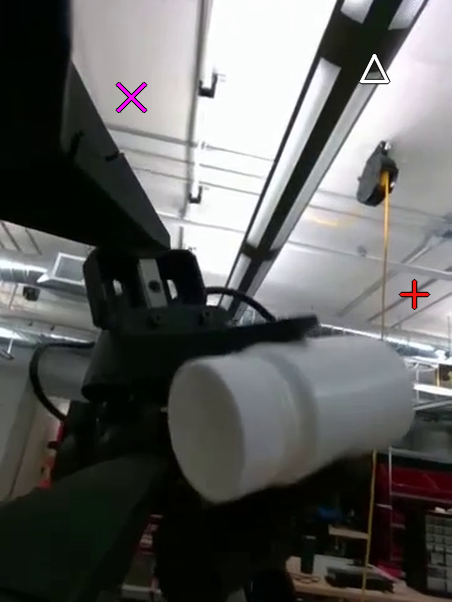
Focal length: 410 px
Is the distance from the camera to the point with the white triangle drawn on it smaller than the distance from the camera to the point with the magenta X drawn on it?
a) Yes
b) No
a)
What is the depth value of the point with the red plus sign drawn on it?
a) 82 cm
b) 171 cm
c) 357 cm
c)
